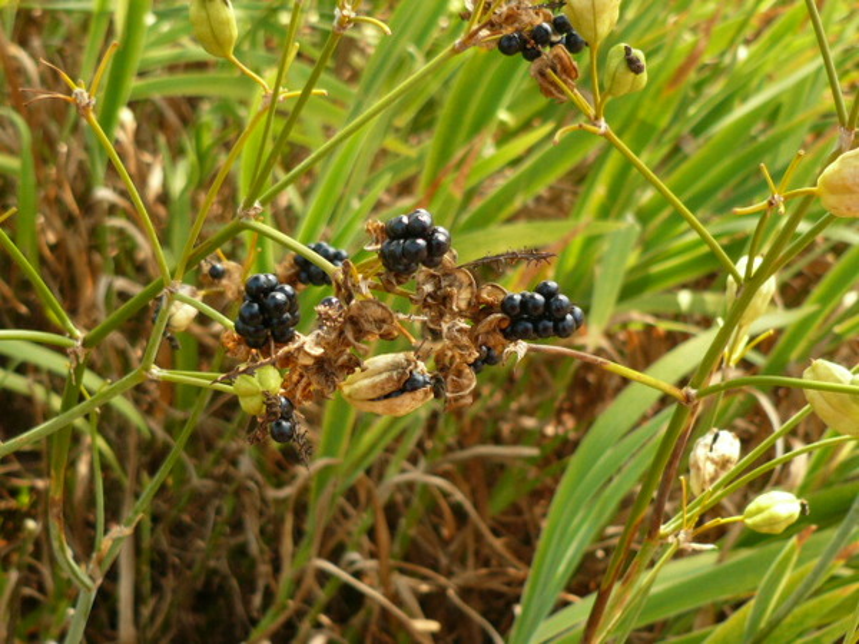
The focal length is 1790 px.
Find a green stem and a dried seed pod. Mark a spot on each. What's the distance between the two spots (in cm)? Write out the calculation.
Green stem: pixel (358, 123), depth ~ 47.7 cm
Dried seed pod: pixel (390, 385), depth ~ 47.1 cm
Difference in the image plane ~ 7.0 cm
Depth difference = 47.7 - 47.1 = 0.6 cm
Distance = sqrt(difference in the image plane**2 + depth difference**2) = sqrt(7.0**2 + 0.6**2) = 7.0 cm
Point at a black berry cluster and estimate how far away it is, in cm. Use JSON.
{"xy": [540, 314], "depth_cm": 47.2}
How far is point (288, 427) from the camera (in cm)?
48.5
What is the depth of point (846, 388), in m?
0.467
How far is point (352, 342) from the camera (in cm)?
46.0
